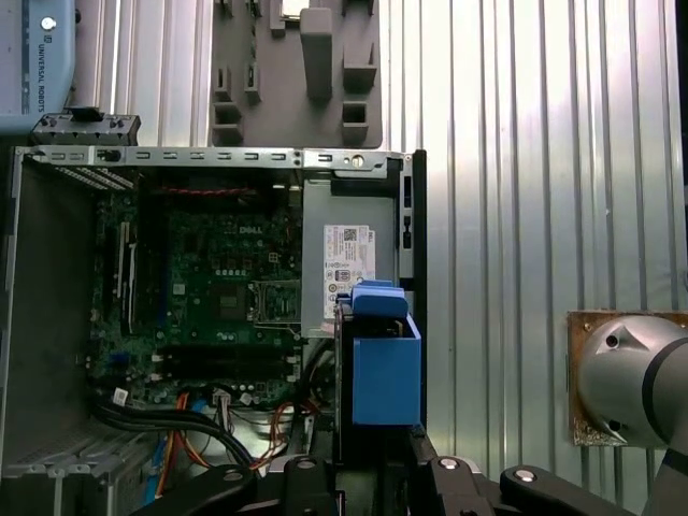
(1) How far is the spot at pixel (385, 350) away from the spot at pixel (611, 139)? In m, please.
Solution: 0.550 metres
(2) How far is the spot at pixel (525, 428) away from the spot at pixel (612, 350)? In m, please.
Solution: 0.134 metres
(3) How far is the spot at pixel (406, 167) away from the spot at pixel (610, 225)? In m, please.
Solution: 0.328 metres
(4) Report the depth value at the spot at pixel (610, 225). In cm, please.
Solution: 52.3 centimetres
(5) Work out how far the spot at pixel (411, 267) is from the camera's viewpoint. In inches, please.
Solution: 13.6 inches
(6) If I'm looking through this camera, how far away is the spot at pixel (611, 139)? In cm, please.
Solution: 53.0 centimetres
